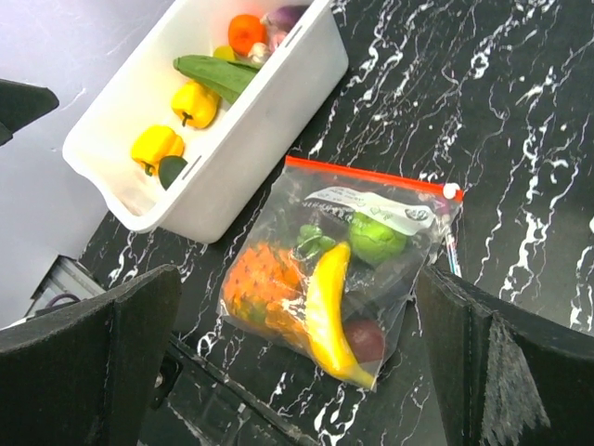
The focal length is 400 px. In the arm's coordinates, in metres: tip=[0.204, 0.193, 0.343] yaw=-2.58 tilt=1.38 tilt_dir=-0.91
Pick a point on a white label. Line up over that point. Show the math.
White label: at (407, 218)
Where the gripper would land: (449, 375)
Offset right in the picture ≈ -0.008 m
Offset up in the picture ≈ 0.151 m
Picture right, in the arm's axes = (cos(yaw), sin(yaw)) = (cos(-2.58), sin(-2.58)) = (-0.846, -0.533)
Picture up, in the arm's axes = (-sin(yaw), cos(yaw)) = (0.533, -0.846)
Move = offset right × picture right + offset up × picture up = -0.008 × (-0.846, -0.533) + 0.151 × (0.533, -0.846) = (0.087, -0.123) m
Target = tip + move = (0.204, 0.193) + (0.087, -0.123) = (0.291, 0.070) m
Length of the move = √(0.087² + (-0.123)²) = 0.151 m
Lined up before moving (within 0.02 m)? 0.151 ≥ 0.02, so no
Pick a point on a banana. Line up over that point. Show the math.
Banana: at (331, 352)
Where the gripper would land: (449, 375)
Offset right in the picture ≈ -0.092 m
Offset up in the picture ≈ 0.018 m
Picture right, in the arm's axes = (cos(yaw), sin(yaw)) = (cos(-2.58), sin(-2.58)) = (-0.846, -0.533)
Picture up, in the arm's axes = (-sin(yaw), cos(yaw)) = (0.533, -0.846)
Move = offset right × picture right + offset up × picture up = -0.092 × (-0.846, -0.533) + 0.018 × (0.533, -0.846) = (0.087, 0.034) m
Target = tip + move = (0.204, 0.193) + (0.087, 0.034) = (0.291, 0.227) m
Length of the move = √(0.087² + 0.034²) = 0.093 m
Lined up before moving (within 0.02 m)? 0.093 ≥ 0.02, so no
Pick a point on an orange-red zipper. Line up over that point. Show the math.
Orange-red zipper: at (432, 188)
Where the gripper would land: (449, 375)
Offset right in the picture ≈ 0.023 m (measured parallel to the ground, though from here the point appears left of the landing spot)
Offset up in the picture ≈ 0.188 m
Picture right, in the arm's axes = (cos(yaw), sin(yaw)) = (cos(-2.58), sin(-2.58)) = (-0.846, -0.533)
Picture up, in the arm's axes = (-sin(yaw), cos(yaw)) = (0.533, -0.846)
Move = offset right × picture right + offset up × picture up = 0.023 × (-0.846, -0.533) + 0.188 × (0.533, -0.846) = (0.081, -0.171) m
Target = tip + move = (0.204, 0.193) + (0.081, -0.171) = (0.285, 0.022) m
Length of the move = √(0.081² + (-0.171)²) = 0.189 m
Lined up before moving (within 0.02 m)? 0.189 ≥ 0.02, so no
